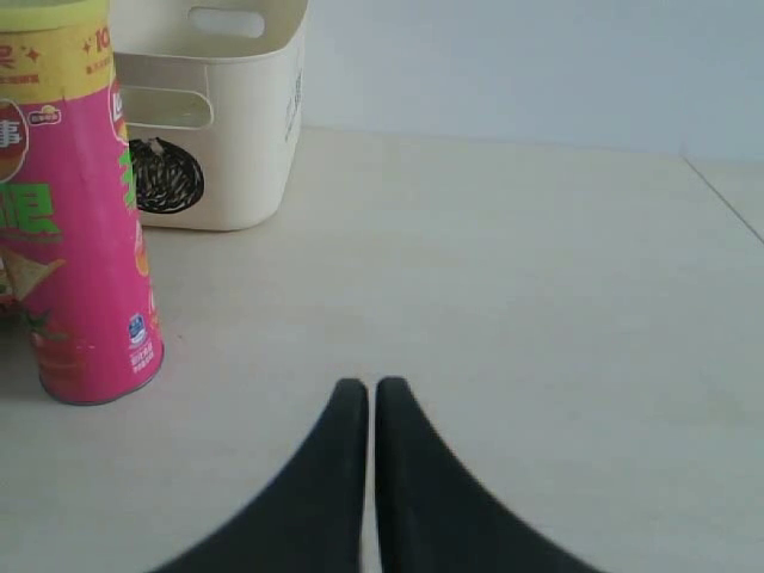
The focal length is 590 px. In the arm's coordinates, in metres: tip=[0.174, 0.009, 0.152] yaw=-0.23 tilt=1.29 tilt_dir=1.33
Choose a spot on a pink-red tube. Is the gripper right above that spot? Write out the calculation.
Pink-red tube: pixel (72, 239)
Where the gripper would land: below the picture
Offset right in the picture ≈ -0.132 m
Offset up in the picture ≈ 0.145 m
Picture right, in the arm's axes = (cos(yaw), sin(yaw)) = (cos(-0.23), sin(-0.23)) = (0.974, -0.228)
Picture up, in the arm's axes = (-sin(yaw), cos(yaw)) = (0.228, 0.974)
Move = offset right · picture right + offset up · picture up = -0.132 · (0.974, -0.228) + 0.145 · (0.228, 0.974) = (-0.096, 0.171) m
Goal = tip + move = (0.174, 0.009) + (-0.096, 0.171) = (0.078, 0.180) m
Distance to move = √((-0.096)² + 0.171²) = 0.196 m
Lined up (within 0.02 m)? 0.196 ≥ 0.02, so no
